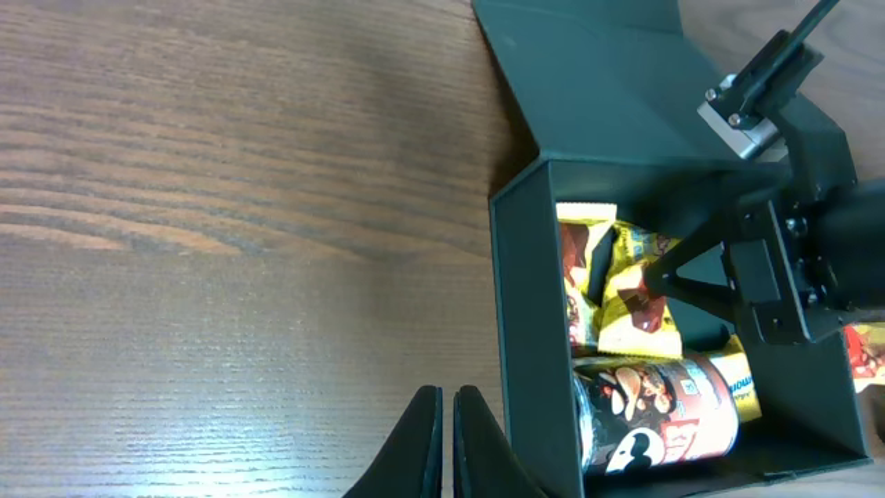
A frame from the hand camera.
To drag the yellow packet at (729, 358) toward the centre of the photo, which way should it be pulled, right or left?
Left

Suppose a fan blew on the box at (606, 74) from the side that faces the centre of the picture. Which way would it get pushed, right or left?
Right

